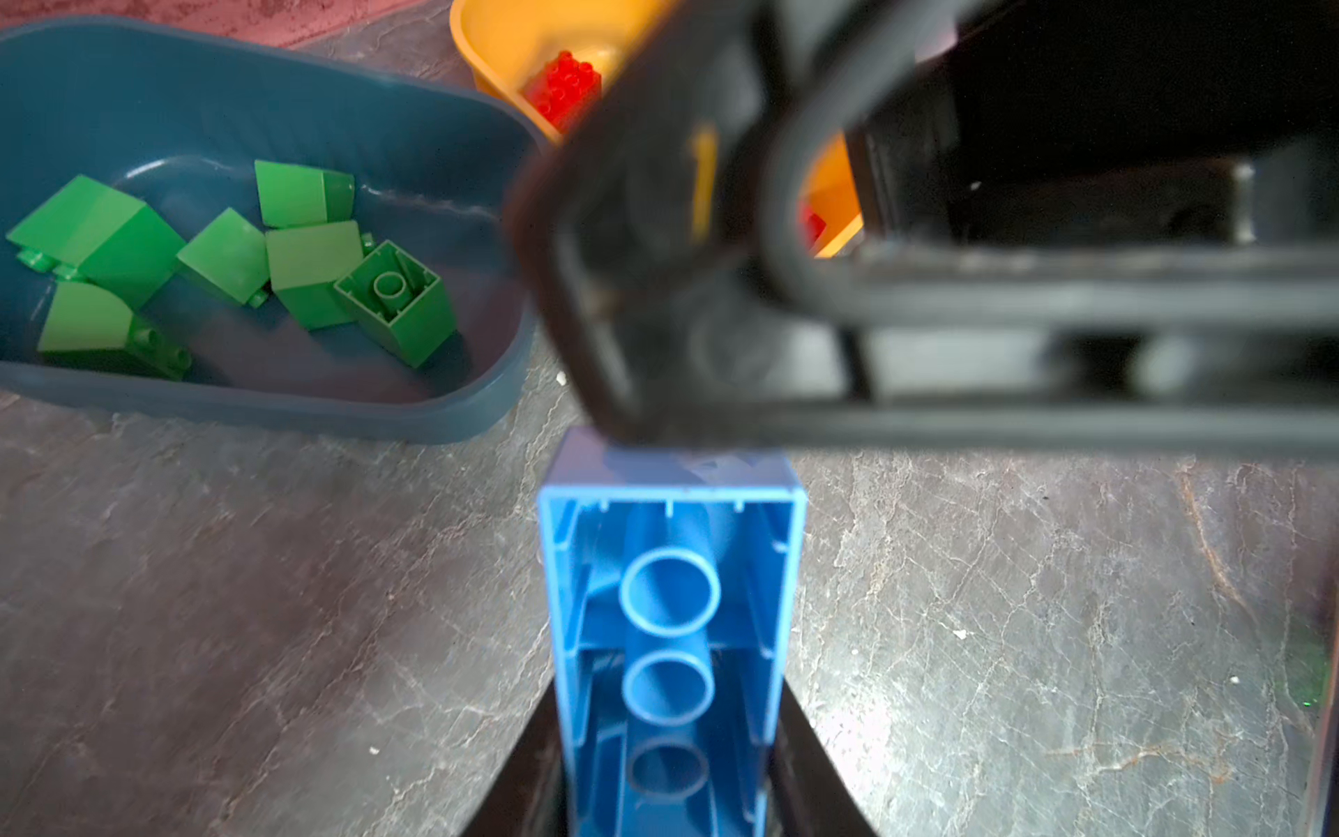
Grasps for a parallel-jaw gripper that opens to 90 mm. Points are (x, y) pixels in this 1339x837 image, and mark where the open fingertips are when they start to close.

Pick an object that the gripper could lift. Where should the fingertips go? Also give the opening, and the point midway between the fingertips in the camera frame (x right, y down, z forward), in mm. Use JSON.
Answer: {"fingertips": [[351, 361], [457, 285]], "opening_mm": 61, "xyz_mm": [-129, -44, 236]}

